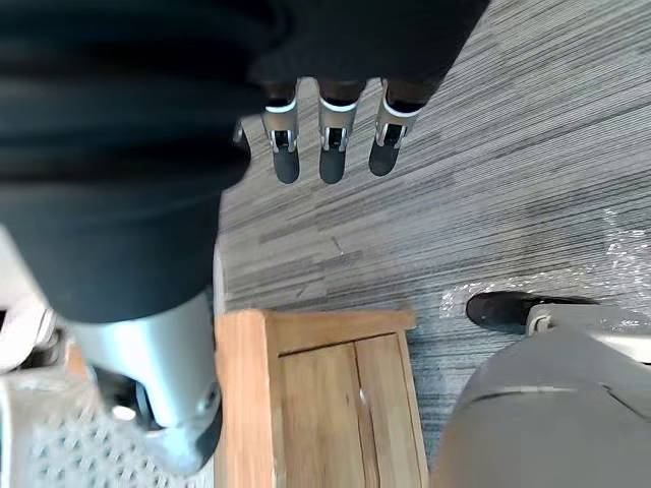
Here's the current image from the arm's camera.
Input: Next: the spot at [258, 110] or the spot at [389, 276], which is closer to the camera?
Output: It's the spot at [258, 110].
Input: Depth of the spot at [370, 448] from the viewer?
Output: Maybe 40.0 centimeters.
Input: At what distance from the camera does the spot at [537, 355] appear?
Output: Maybe 17.0 centimeters.
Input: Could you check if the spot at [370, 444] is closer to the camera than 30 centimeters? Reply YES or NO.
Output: NO
